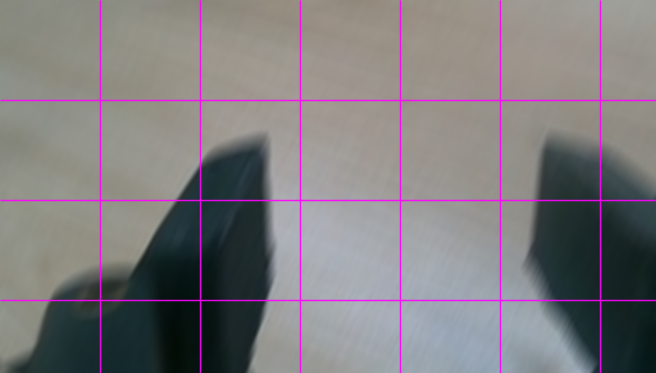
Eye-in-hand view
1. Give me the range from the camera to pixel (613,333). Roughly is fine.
approx. 3 inches
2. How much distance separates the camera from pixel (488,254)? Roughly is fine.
approx. 6 inches
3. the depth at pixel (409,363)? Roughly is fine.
approx. 5 inches
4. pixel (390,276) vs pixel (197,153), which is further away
pixel (197,153)
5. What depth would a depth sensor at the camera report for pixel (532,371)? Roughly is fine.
approx. 5 inches
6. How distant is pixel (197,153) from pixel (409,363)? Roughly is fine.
approx. 4 inches
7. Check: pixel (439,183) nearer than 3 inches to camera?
no
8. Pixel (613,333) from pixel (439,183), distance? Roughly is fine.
approx. 4 inches
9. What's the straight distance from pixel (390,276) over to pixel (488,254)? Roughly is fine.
approx. 1 inch
